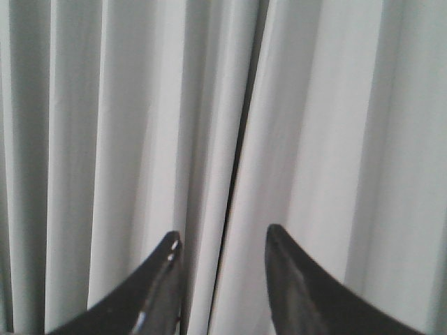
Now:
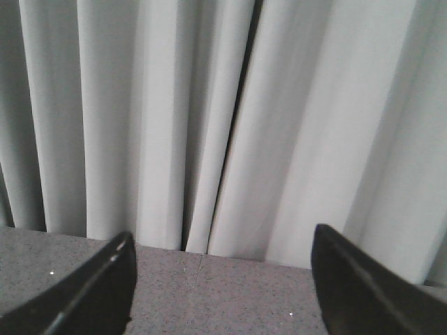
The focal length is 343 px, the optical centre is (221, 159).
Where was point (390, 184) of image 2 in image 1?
[376, 271]
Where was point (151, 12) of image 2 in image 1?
[157, 128]
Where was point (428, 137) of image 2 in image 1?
[400, 224]
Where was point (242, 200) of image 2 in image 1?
[238, 291]
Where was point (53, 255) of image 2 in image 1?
out of view
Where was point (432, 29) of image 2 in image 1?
[386, 134]
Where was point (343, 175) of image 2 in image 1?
[330, 262]
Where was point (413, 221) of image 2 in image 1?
[403, 307]
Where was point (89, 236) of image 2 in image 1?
out of view
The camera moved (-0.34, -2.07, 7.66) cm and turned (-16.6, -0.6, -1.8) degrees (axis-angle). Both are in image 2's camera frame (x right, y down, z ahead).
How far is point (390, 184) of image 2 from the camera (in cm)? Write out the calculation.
Match in image 1: (376, 271)
Lens distortion: small
Without the rotation = (376, 271) rotated by (16.6, 0.6, 1.8) degrees = (370, 173)
Shift in x = 370 - 390 = -20 px
Pixels from centre = 370 - 221 = 149 px
Depth = (focal length * move right - pixels from centre * move ahead) / shift = (343 * (-0.34) - 149 * 7.66) / (-20) = (-116.62 - 1141.34) / (-20) = -1257.96 / (-20) = 62.9 cm
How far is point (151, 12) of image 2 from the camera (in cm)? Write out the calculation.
Match in image 1: (157, 128)
Lens distortion: small
Without the rotation = (157, 128) rotated by (16.6, 0.6, 1.8) degrees = (159, 20)
Shift in x = 159 - 151 = 8 px, too small to triangulate
Estimated depth ~ 51.2 cm
